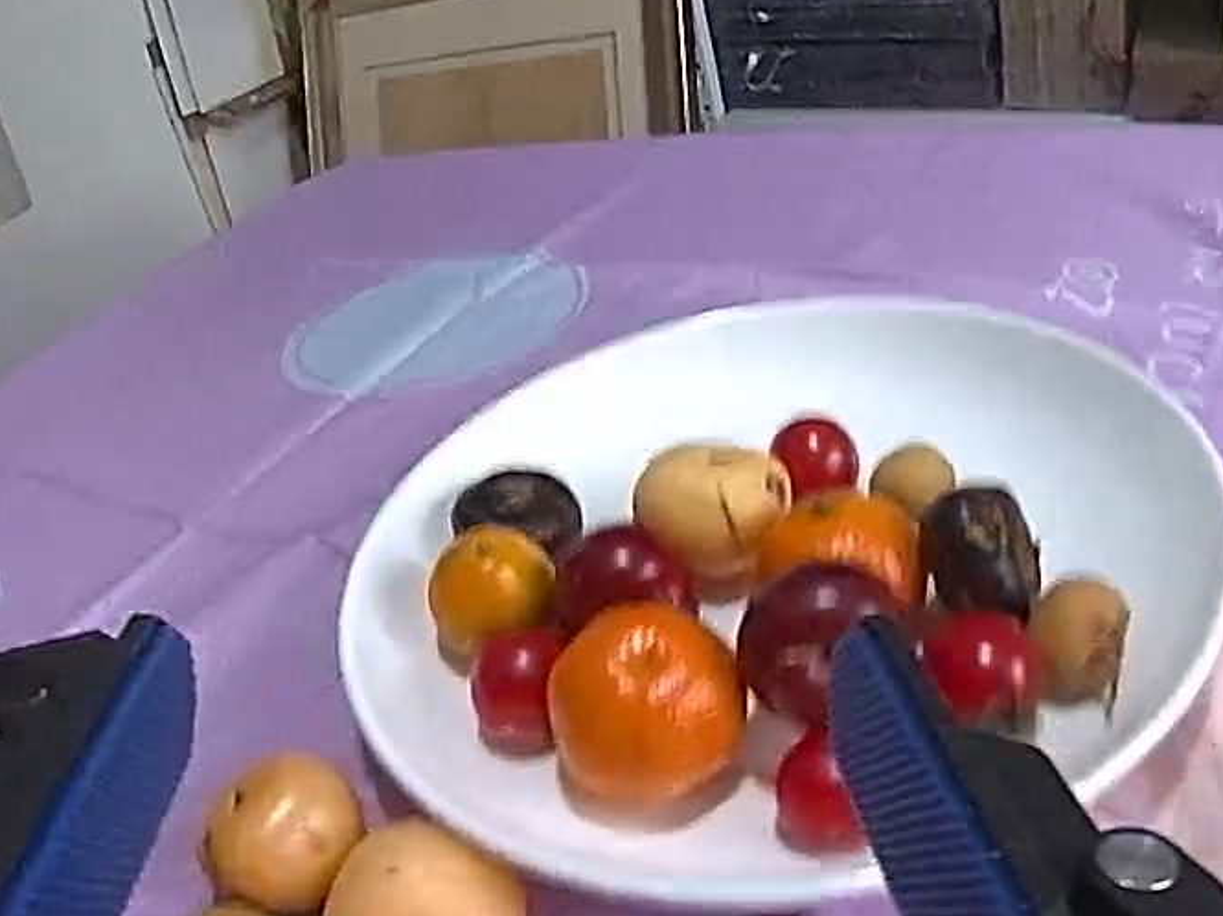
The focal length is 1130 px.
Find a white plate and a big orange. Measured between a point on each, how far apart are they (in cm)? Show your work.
White plate: pixel (1124, 488), depth ≈ 30.0 cm
Big orange: pixel (642, 696), depth ≈ 25.0 cm
Difference in the image plane ≈ 15.7 cm
Depth difference = 30.0 - 25.0 = 5.0 cm
Straight-line distance = sqrt(difference in the image plane^2 + depth difference^2) = sqrt(15.7^2 + 5.0^2) = 16.5 cm
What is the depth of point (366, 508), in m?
0.44
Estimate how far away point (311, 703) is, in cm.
34.1
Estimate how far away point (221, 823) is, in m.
0.26
